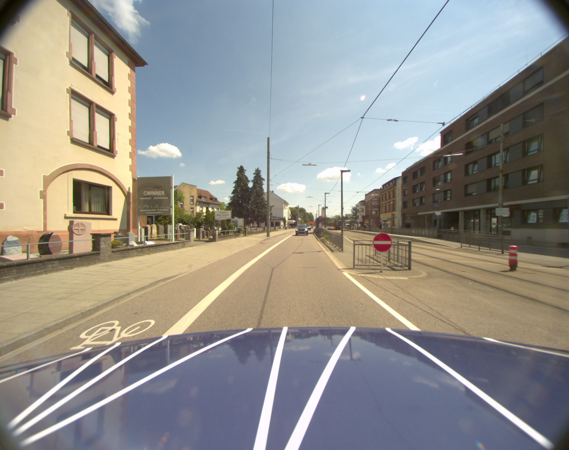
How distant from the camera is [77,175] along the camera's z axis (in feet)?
29.3

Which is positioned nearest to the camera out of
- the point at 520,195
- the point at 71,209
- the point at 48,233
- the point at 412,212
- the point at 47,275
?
the point at 47,275

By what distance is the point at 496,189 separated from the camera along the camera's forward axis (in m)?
23.8

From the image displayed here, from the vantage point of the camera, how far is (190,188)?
52.2 meters

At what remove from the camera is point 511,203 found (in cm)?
2161

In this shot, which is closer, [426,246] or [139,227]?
[139,227]

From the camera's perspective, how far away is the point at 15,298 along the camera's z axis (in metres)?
4.20

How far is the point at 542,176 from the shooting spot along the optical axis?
61.4 ft

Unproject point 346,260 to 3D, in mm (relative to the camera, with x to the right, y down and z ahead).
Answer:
(2669, 1470, 8772)

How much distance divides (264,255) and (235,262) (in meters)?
2.16

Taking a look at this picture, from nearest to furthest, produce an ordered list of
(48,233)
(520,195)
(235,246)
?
(48,233), (235,246), (520,195)

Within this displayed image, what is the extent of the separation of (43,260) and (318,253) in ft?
34.7

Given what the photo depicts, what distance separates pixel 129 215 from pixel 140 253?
4501 mm

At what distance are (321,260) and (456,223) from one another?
3567cm

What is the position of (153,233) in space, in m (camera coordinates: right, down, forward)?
(-11.79, 0.51, 17.90)

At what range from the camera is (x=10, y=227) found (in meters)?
6.86

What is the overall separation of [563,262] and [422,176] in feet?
120

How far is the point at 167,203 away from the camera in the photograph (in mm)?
11288

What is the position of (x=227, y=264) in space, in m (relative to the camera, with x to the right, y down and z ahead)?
(-2.51, 1.59, 8.62)

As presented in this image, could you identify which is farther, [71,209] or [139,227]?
[139,227]

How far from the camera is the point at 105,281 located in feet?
18.3

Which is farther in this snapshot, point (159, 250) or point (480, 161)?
point (480, 161)

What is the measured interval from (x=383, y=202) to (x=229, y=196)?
46.6 metres
